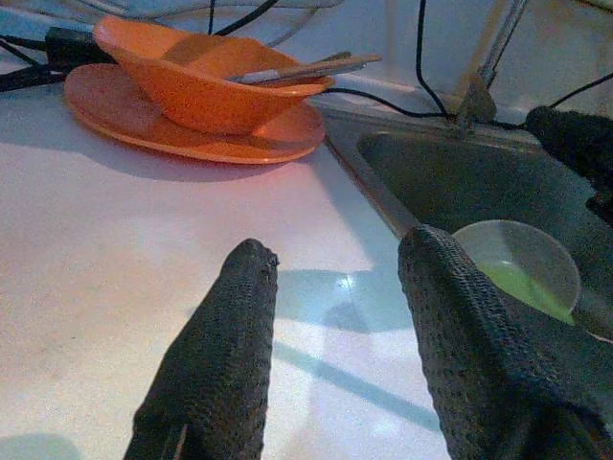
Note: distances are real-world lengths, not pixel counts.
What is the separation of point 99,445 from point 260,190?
0.19 metres

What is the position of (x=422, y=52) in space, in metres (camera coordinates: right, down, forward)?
(0.154, -0.249, 0.529)

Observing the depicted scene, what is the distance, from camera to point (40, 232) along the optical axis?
191 mm

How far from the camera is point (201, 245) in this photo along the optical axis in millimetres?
212

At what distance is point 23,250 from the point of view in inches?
6.99

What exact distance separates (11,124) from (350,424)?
0.959 ft

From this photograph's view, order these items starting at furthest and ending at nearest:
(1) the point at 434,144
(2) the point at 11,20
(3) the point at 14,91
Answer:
1. (1) the point at 434,144
2. (2) the point at 11,20
3. (3) the point at 14,91

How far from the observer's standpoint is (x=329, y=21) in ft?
1.55

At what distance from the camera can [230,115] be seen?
0.29 m

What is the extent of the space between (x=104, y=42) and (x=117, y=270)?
16.8 centimetres

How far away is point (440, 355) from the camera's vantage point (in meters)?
0.07

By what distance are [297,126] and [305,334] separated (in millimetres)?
241

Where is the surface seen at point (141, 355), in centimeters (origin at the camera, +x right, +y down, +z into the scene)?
(-6.5, 4.6, 14.9)

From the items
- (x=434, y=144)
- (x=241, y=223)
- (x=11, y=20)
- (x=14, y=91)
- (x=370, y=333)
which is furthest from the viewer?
(x=434, y=144)

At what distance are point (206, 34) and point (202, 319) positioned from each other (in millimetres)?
387

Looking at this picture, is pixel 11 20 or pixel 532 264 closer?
pixel 532 264

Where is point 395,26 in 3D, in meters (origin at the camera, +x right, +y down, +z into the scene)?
(0.109, -0.268, 0.499)

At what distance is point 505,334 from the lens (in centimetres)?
6.2

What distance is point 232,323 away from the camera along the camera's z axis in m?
0.07

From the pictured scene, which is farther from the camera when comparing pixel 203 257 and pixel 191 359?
pixel 203 257

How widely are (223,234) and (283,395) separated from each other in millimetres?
104

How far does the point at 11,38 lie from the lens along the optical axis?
367mm

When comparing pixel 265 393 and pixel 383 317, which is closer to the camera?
pixel 265 393
